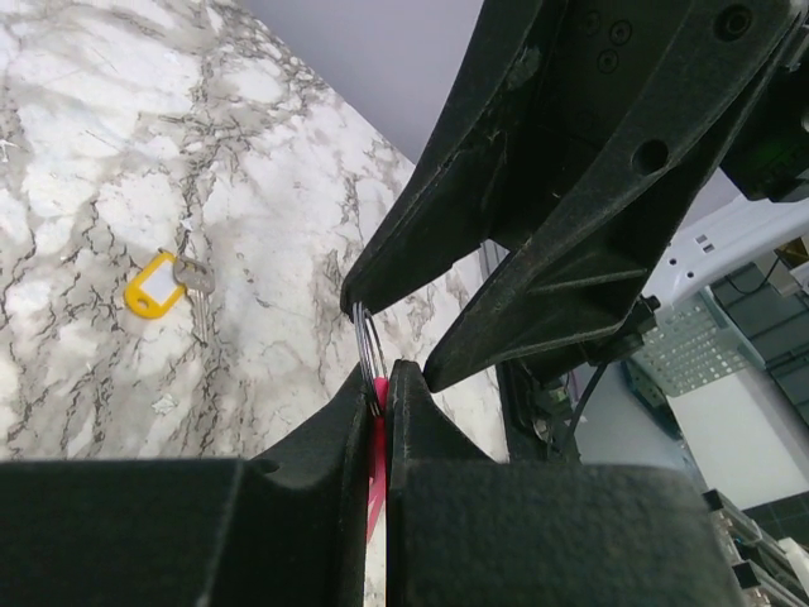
Given a 2in finger opening, is the yellow oblong tag too wide?
=> No.
Which way, right or left, should the yellow oblong tag be shifted to be centred horizontally in the image?
=> Right.
